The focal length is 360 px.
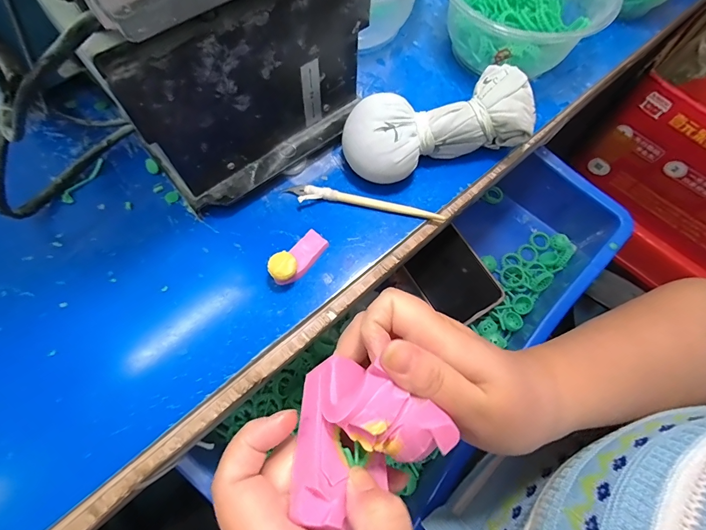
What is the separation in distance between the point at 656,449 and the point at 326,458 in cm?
15.6

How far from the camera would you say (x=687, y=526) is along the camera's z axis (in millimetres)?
140

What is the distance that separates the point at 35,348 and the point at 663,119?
691mm

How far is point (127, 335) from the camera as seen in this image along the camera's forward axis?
224 millimetres

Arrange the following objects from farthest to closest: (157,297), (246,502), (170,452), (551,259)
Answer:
(551,259)
(157,297)
(170,452)
(246,502)

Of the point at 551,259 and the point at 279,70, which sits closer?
the point at 279,70

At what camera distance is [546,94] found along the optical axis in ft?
1.013

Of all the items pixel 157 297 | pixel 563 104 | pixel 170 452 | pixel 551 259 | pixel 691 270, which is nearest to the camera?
pixel 170 452

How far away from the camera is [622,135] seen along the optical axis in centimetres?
51.1

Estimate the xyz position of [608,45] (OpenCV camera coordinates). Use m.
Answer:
(0.239, -0.205, 0.333)

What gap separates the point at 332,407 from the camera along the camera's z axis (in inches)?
6.27

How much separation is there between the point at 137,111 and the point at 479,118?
0.695 ft

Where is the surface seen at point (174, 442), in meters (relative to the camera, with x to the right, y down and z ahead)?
(-0.104, 0.103, 0.206)

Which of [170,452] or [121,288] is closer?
[170,452]

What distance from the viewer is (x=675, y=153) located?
1.555ft

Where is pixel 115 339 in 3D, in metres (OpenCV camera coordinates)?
(-0.149, 0.047, 0.223)

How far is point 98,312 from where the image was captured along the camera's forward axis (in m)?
0.230

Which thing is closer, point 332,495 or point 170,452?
point 332,495

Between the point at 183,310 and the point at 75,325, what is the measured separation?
6.8cm

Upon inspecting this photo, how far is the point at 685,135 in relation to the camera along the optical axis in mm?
455

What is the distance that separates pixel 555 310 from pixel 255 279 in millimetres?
258

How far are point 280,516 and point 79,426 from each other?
143 mm

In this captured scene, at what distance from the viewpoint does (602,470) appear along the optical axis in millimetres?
175
